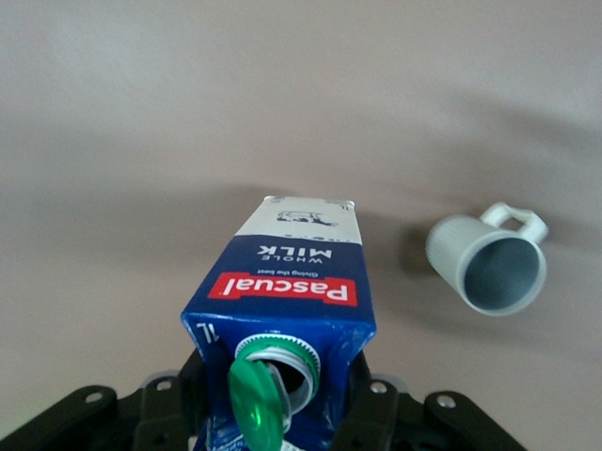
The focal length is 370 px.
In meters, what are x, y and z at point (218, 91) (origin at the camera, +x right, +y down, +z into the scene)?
(-0.091, -0.148, 0.389)

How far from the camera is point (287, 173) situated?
41.1 cm

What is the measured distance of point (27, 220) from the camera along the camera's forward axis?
0.418 metres

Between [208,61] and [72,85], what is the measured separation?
147 mm

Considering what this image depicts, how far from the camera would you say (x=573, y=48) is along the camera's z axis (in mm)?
385

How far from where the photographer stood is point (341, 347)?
5.19 inches

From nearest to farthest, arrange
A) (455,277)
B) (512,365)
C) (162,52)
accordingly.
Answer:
1. (455,277)
2. (162,52)
3. (512,365)

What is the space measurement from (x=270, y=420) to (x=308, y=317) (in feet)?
0.117

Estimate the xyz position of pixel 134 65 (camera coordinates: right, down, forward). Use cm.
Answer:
(-17.9, -17.3, 38.1)

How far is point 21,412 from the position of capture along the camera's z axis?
47.6cm

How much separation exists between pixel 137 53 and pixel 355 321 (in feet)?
1.252

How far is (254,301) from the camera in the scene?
13.8 cm

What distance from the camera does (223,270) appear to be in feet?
0.526

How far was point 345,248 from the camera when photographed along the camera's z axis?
195 millimetres

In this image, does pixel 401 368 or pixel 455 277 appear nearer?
pixel 455 277

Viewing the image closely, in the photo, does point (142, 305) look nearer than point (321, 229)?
No

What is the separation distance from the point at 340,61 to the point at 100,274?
37.0 centimetres
